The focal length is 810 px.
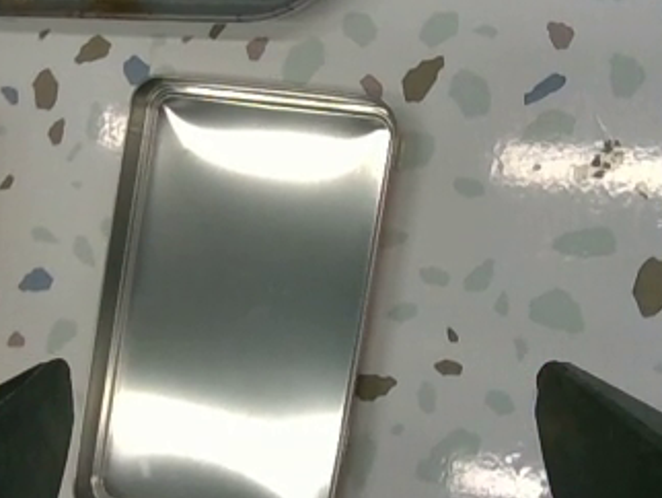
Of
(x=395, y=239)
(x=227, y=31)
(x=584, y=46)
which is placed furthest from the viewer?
(x=227, y=31)

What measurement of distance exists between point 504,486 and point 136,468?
0.16 metres

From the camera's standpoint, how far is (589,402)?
123 mm

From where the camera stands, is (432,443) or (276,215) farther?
(276,215)

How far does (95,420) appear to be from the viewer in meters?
0.36

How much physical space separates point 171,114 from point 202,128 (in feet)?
0.05

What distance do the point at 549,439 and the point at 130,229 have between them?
25.0 cm

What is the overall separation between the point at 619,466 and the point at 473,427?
0.645 ft

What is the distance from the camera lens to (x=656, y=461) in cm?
9.9

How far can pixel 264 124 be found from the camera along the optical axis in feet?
1.10

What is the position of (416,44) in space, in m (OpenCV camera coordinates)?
(0.033, -0.078, 0.315)

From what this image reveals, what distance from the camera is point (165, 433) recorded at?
345mm

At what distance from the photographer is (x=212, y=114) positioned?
0.34 meters

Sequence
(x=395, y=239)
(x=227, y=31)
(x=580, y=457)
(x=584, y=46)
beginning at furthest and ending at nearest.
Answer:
(x=227, y=31) → (x=395, y=239) → (x=584, y=46) → (x=580, y=457)

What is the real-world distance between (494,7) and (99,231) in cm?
19.2

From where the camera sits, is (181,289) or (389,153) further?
(181,289)

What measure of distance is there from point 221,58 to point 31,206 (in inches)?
4.54

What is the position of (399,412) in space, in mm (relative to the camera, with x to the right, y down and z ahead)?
(27, 63, 312)

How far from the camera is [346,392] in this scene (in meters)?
0.32

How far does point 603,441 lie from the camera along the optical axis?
116mm

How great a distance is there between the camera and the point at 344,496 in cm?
31.9

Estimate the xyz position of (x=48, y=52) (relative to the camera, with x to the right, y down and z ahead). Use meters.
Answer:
(-0.131, -0.091, 0.374)
